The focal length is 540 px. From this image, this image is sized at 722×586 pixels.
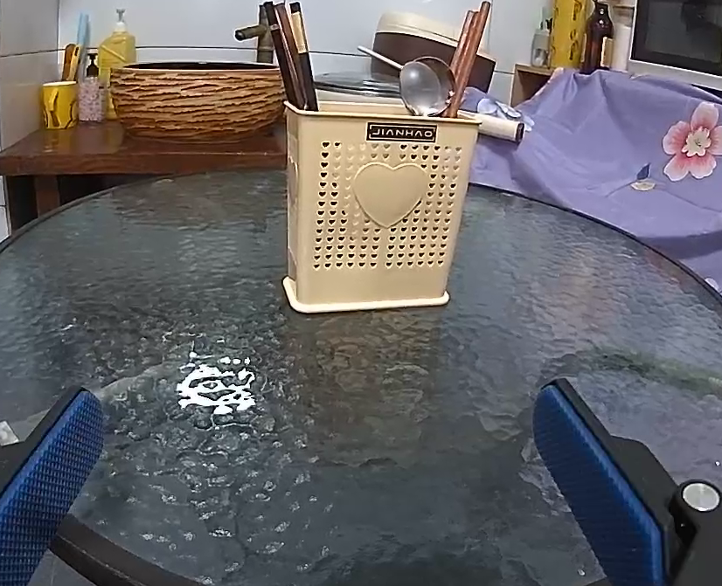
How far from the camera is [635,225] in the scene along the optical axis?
83.1 cm

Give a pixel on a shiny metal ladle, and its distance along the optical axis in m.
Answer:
(426, 86), 0.408 m

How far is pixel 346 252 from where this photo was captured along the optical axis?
41.2cm

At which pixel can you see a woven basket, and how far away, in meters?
(199, 99), 0.889 meters

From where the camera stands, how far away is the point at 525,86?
1439 millimetres

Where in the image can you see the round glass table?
[112,485]

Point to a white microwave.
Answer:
[711,37]

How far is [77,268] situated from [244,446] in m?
0.278

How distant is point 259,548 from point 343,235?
0.244 m

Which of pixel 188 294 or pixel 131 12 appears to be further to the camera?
pixel 131 12

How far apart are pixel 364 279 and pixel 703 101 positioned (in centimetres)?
85.1

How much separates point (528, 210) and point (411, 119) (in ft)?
1.408

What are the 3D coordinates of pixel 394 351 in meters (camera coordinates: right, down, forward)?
(0.025, 0.043, 0.389)

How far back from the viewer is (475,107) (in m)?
1.021

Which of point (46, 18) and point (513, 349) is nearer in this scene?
point (513, 349)

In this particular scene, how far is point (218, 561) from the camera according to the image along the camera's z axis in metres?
0.211

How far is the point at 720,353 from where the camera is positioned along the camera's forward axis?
0.409 metres

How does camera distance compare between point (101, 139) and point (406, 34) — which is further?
point (406, 34)

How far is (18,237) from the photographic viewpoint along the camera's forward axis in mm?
494

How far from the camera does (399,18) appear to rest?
115.0cm

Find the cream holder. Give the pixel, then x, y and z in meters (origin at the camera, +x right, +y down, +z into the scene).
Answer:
(376, 208), at (0.012, -0.063, 0.397)

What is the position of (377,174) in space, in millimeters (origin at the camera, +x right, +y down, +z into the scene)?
(12, -86, 384)
